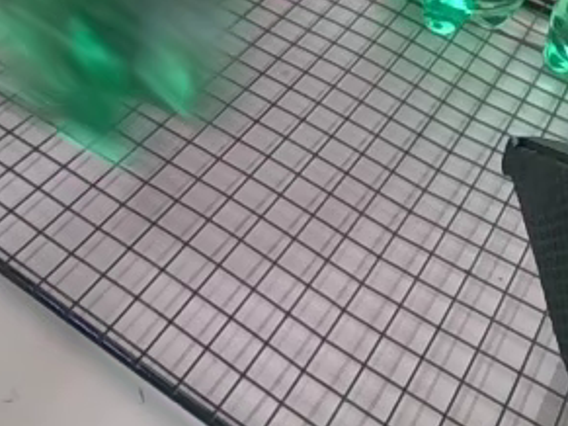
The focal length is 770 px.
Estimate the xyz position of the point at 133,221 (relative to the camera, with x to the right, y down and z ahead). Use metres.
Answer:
(-0.049, 0.003, 0.252)

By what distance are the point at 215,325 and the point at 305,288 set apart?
3.3cm

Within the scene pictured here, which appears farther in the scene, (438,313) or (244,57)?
(244,57)

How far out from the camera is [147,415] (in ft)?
0.698

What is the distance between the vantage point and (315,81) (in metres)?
0.318

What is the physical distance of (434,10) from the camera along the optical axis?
13.45 inches

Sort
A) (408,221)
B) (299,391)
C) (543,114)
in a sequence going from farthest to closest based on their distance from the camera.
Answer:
1. (543,114)
2. (408,221)
3. (299,391)

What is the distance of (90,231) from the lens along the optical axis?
245mm

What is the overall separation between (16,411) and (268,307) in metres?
0.081

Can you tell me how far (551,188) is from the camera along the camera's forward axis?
0.097m

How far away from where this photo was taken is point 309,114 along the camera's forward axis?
0.999 feet

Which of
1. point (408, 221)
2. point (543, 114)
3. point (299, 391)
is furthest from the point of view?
point (543, 114)

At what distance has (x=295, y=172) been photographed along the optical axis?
11.11 inches

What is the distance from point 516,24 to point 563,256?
11.66 inches

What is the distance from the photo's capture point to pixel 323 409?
0.227 meters

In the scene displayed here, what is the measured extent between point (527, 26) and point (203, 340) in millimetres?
229

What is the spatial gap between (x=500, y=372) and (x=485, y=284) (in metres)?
0.032

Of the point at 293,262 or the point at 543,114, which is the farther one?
the point at 543,114

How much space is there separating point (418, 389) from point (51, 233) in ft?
0.395

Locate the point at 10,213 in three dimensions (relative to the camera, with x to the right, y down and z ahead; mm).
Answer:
(-88, 1, 242)

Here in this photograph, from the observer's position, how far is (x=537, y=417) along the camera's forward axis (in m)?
0.241

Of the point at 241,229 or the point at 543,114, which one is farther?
the point at 543,114

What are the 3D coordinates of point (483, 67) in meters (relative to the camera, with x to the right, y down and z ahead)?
(0.086, -0.064, 0.346)
